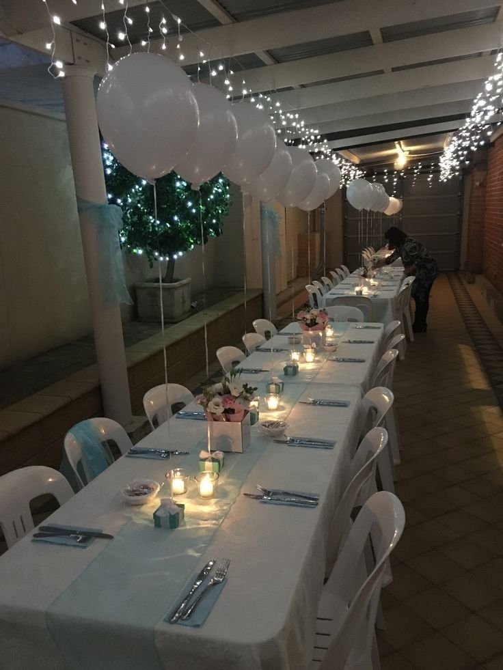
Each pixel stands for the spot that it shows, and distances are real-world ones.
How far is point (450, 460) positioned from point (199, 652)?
10.0 feet

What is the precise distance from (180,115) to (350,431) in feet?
5.35

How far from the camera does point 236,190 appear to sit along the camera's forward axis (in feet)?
30.2

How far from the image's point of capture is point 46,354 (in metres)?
5.72

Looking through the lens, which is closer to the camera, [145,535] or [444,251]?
[145,535]

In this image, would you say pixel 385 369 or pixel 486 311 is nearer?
pixel 385 369

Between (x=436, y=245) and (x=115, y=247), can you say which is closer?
(x=115, y=247)

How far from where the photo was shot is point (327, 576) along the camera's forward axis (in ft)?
8.34

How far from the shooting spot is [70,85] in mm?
3875

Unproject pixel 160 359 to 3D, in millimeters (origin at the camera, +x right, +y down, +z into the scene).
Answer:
(-910, 245, 5566)

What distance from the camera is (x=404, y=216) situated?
51.8 feet

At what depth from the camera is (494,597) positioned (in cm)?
262

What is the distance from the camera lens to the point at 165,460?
7.87 feet

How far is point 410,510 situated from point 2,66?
4.18 metres

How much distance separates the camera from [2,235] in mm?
5184

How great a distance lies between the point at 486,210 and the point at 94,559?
12.9 meters

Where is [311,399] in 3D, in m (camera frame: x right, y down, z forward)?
(0.33, 0.36, 3.12)

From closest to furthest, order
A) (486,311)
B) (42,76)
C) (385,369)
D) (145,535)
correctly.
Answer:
(145,535), (385,369), (42,76), (486,311)

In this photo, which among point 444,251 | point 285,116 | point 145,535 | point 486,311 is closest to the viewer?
point 145,535

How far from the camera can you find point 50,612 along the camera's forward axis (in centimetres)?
150

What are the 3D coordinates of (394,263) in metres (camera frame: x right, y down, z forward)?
(2.88, -1.45, 11.24)

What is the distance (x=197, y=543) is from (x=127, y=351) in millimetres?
3758

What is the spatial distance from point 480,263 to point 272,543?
1311 cm
